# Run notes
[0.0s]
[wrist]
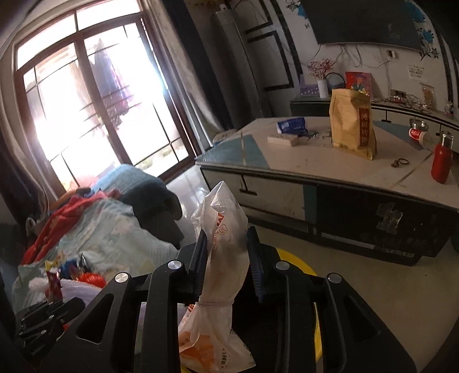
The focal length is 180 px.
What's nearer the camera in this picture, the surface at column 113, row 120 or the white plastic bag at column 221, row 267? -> white plastic bag at column 221, row 267
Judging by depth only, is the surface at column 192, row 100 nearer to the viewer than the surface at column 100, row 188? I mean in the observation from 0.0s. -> No
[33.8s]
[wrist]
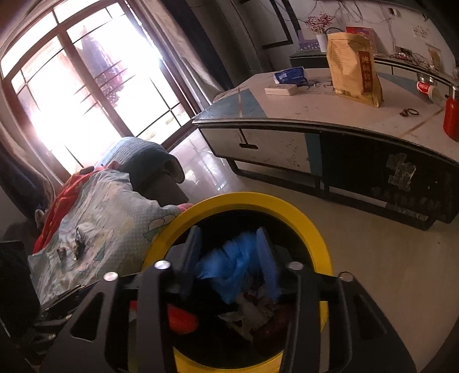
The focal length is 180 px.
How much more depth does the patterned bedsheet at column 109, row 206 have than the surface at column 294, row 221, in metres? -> 0.12
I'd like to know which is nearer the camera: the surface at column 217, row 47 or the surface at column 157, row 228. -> surface at column 157, row 228
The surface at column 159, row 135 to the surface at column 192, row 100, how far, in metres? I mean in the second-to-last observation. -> 0.56
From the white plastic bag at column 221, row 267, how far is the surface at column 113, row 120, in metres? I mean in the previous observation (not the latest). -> 1.99
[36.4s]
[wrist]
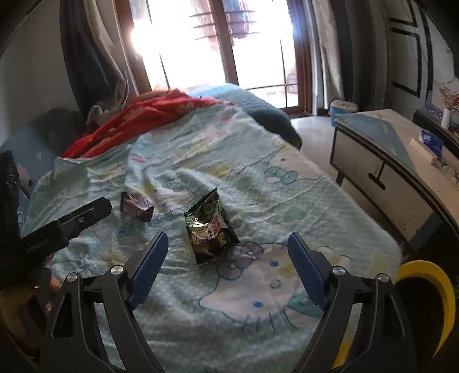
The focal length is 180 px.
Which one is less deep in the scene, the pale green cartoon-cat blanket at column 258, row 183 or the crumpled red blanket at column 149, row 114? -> pale green cartoon-cat blanket
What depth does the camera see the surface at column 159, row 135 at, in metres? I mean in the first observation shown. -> 1.91
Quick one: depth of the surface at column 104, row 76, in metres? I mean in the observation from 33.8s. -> 1.22
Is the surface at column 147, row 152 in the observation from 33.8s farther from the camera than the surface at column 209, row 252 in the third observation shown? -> Yes
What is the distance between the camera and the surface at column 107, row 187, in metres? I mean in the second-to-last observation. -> 0.42
